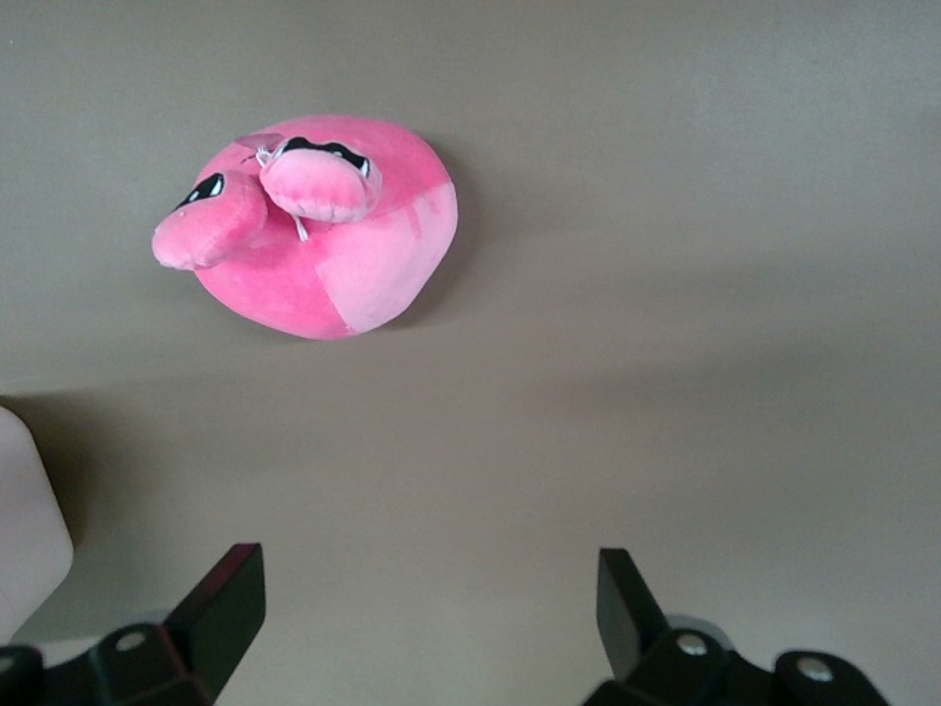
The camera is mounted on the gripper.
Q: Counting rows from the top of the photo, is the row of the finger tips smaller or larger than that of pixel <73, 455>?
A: Larger.
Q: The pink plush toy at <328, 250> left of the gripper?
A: Yes.
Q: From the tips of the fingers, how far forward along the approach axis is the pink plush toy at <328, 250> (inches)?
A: Approximately 6.8 in.
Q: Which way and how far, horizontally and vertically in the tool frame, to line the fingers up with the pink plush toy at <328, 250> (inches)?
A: Left 2.8 in; up 3.9 in.
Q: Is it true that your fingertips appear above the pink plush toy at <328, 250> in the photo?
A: No.
